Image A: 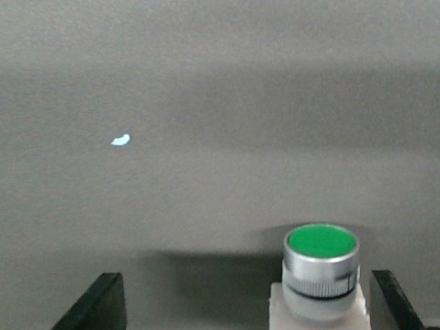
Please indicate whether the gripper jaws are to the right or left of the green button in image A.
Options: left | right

left

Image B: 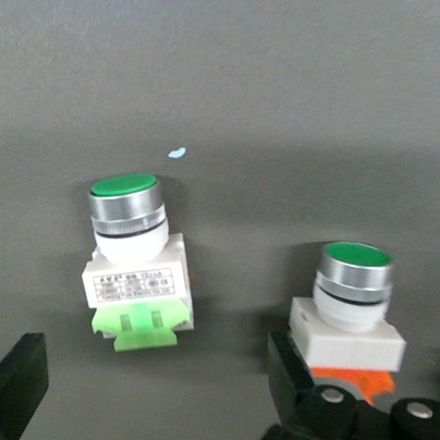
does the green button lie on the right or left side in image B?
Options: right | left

left

